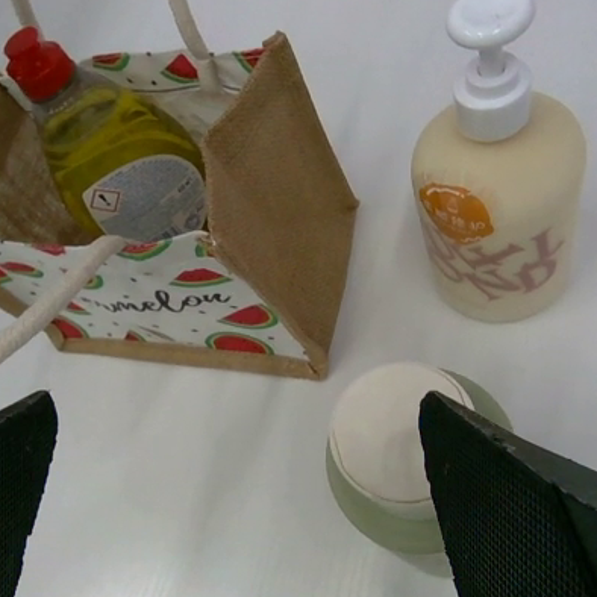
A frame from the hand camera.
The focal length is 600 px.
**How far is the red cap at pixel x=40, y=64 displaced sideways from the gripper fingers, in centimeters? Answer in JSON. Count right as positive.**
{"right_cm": -10.0}

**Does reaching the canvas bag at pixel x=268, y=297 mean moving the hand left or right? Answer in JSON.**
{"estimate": "right"}

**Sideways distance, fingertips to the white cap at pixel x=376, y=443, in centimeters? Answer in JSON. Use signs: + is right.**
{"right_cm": 4.4}

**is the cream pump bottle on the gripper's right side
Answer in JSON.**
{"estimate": true}

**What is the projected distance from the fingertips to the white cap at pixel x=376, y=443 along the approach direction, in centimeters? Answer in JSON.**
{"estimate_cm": 1.2}

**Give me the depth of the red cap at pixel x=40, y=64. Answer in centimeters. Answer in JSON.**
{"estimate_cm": 29.4}

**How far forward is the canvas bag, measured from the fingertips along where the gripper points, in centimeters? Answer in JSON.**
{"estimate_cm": 11.6}

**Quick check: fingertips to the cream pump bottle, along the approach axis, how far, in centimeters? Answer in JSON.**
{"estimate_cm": 13.1}

